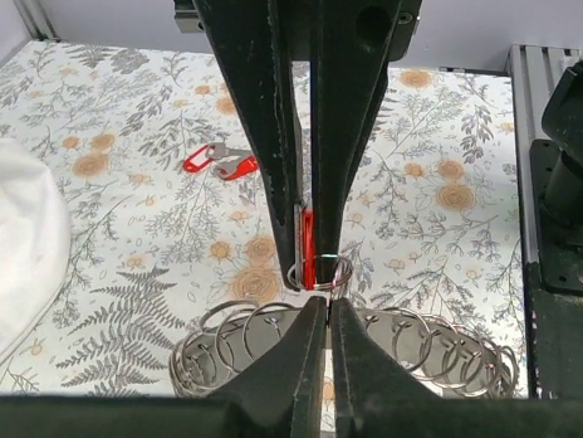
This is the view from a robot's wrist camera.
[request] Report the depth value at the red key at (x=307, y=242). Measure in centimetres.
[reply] Approximately 13.8 centimeters.
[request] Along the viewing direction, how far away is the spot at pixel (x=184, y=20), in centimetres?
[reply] Approximately 16.5 centimeters.
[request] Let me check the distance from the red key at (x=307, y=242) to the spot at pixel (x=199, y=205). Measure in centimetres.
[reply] Approximately 39.2 centimeters.
